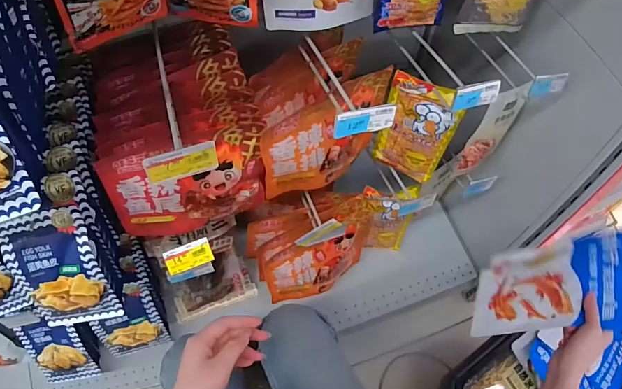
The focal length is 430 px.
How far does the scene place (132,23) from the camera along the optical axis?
22.24 inches

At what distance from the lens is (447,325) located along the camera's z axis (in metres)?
1.067

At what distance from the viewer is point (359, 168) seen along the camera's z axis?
1174mm

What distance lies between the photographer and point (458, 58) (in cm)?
93.5

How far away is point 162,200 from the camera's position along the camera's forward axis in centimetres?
62.5

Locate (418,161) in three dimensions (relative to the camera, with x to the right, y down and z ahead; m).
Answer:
(0.207, -0.064, 0.811)

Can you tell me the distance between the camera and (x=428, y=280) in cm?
106.3

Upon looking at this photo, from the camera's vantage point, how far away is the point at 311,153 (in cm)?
69.4

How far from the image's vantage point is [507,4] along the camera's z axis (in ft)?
1.961

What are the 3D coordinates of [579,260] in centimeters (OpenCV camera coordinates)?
(35.8, 8.6, 48.7)

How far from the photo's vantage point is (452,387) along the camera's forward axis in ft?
2.219
